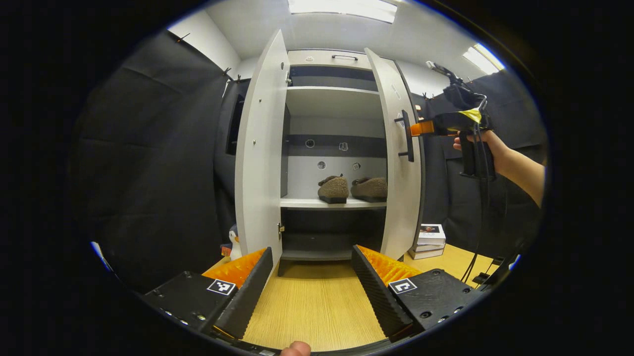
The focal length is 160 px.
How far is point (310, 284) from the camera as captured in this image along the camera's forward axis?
0.45 m

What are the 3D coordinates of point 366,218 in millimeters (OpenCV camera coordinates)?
(254, 227, 761)

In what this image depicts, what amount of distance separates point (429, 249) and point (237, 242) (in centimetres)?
83.7

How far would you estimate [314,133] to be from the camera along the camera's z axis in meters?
0.74

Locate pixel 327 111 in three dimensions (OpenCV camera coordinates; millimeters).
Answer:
(48, -354, 657)

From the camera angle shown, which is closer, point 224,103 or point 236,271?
point 236,271

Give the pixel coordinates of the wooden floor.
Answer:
(312, 306)

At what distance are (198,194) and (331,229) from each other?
0.81 metres

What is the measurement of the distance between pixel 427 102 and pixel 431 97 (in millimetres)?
149

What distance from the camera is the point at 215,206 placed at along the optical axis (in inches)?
36.51

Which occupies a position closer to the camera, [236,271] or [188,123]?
[236,271]

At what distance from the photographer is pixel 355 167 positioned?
0.76 meters

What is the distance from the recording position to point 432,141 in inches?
38.30

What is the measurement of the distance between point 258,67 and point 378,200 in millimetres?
500

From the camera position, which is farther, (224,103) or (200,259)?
(224,103)

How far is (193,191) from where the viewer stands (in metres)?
0.73

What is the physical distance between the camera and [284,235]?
2.133 feet

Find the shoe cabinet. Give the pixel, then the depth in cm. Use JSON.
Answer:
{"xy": [334, 148], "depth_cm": 74.8}

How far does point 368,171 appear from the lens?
768 mm
